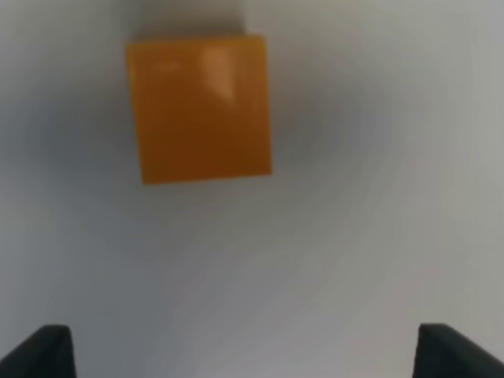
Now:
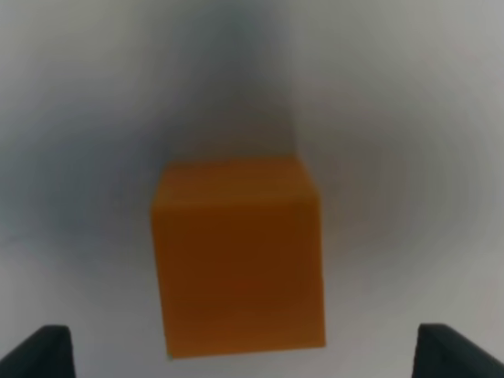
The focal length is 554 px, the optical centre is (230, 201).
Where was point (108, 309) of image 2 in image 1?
[77, 183]
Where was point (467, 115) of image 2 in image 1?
[388, 4]
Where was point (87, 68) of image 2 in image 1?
out of view
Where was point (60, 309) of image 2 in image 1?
[32, 184]
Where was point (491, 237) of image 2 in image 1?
[408, 115]
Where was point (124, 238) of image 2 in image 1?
[92, 115]
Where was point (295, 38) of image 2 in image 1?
out of view
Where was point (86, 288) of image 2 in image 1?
[57, 163]
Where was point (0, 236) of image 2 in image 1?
out of view
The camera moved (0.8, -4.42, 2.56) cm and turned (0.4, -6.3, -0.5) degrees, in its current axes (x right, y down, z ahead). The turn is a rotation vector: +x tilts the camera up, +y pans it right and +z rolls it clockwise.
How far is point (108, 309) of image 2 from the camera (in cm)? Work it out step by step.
Match in image 1: (77, 183)
Lens distortion: small
Without the rotation = (77, 183) rotated by (-0.4, 6.3, 0.5) degrees = (141, 186)
Parallax in y = 186 - 309 = -123 px
Pixels from centre = 186 - 201 = -15 px
Depth = (focal length × move down - pixels from centre × move ahead) / parallax = (554 × (-4.42) - (-15) × 2.56) / (-123) = (-2448.68 - (-38.4)) / (-123) = -2410.28 / (-123) = 19.6 cm
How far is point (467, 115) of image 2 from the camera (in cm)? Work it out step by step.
Match in image 1: (388, 4)
Lens distortion: small
Without the rotation = (388, 4) rotated by (-0.4, 6.3, 0.5) degrees = (458, 2)
Parallax in y = 2 - 115 = -113 px
Pixels from centre = 2 - 201 = -199 px
Depth = (focal length × move down - pixels from centre × move ahead) / parallax = (554 × (-4.42) - (-199) × 2.56) / (-113) = (-2448.68 - (-509.44)) / (-113) = -1939.24 / (-113) = 17.2 cm
